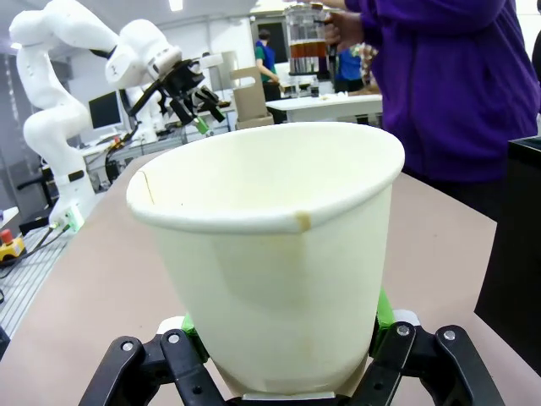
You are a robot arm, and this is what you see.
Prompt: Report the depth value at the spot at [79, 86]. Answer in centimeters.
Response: About 517.5 cm.

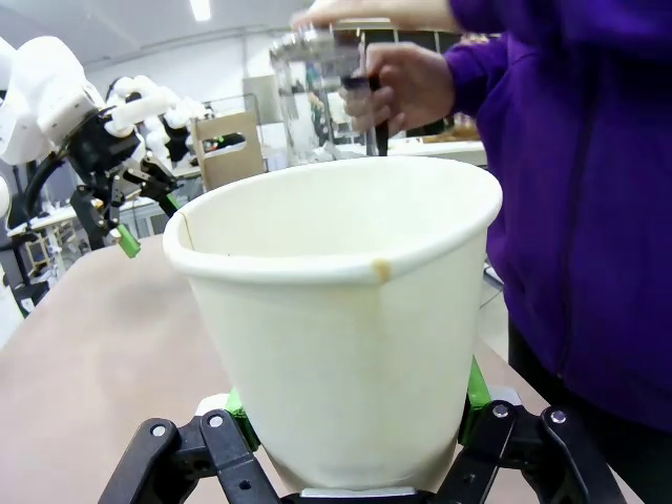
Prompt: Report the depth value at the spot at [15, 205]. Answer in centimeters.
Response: About 180.7 cm.

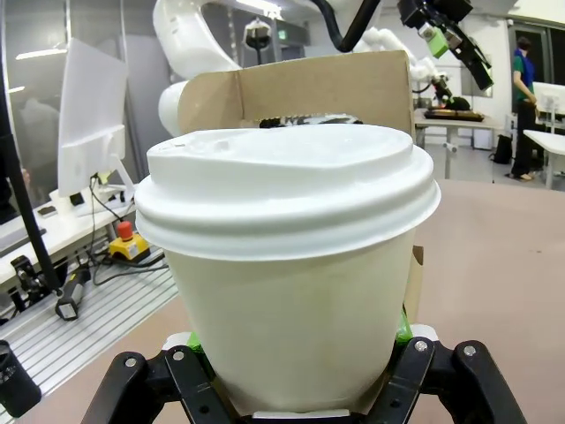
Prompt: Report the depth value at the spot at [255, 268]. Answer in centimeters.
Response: About 6.8 cm.

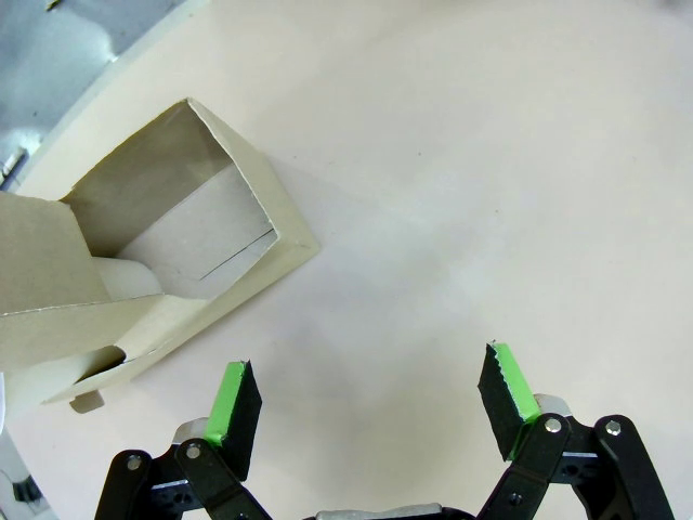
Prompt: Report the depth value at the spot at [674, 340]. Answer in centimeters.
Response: About 20.9 cm.

